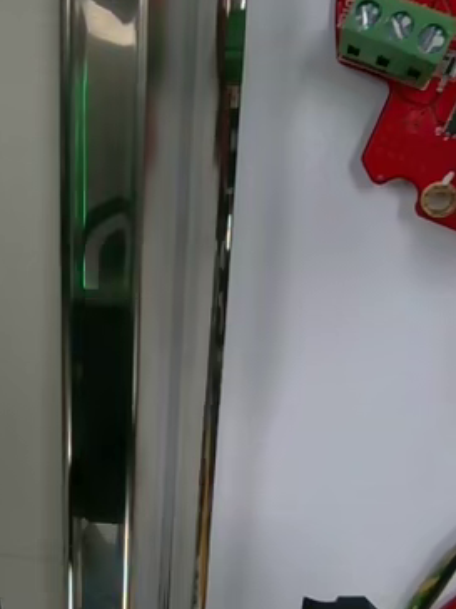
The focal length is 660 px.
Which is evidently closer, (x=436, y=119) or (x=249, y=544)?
(x=436, y=119)

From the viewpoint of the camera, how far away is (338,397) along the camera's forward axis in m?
0.132

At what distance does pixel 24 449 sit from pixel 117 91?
86 millimetres

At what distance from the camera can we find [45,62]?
0.116 metres

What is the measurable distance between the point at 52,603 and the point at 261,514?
0.056m

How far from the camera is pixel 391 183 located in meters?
0.120

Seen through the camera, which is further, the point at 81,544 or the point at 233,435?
the point at 233,435

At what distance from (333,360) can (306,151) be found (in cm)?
4.0

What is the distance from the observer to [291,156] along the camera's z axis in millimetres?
119

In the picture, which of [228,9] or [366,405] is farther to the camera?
[366,405]

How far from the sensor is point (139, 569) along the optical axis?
0.114 meters

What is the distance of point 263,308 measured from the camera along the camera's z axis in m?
0.127

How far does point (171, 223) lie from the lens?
0.339 ft

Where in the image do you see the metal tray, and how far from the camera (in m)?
(106,179), 0.090 m

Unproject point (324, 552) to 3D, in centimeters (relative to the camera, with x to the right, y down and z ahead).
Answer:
(2.0, 5.3, 14.3)

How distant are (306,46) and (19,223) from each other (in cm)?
6.2

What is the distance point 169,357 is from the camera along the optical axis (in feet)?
0.368

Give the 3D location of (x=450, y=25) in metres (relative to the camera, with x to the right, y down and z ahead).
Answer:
(0.032, -0.040, 0.097)
